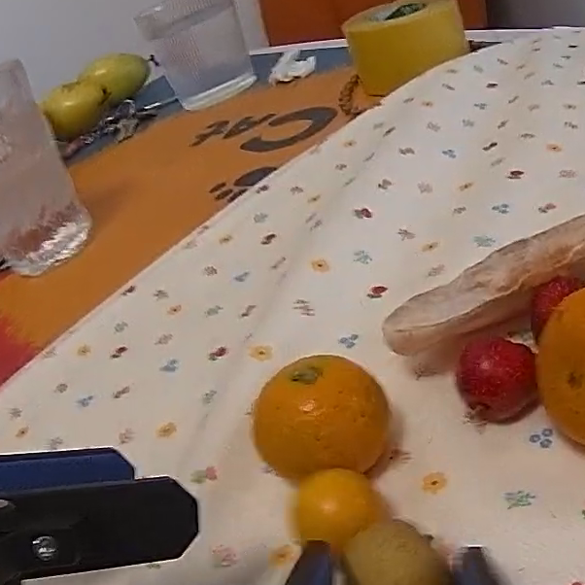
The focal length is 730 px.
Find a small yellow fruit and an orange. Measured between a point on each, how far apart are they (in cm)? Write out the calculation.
Small yellow fruit: pixel (336, 506), depth ≈ 17.9 cm
Orange: pixel (319, 417), depth ≈ 19.5 cm
Offset in the image plane ≈ 2.2 cm
Depth offset = 19.5 − 17.9 = 1.6 cm
Distance = √(offset in the image plane² + depth offset²) = √(2.2² + 1.6²) = 2.7 cm
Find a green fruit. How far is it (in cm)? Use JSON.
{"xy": [396, 582], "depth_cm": 15.4}
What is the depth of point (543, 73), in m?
0.40
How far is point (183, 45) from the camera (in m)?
0.54
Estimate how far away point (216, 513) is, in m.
0.21
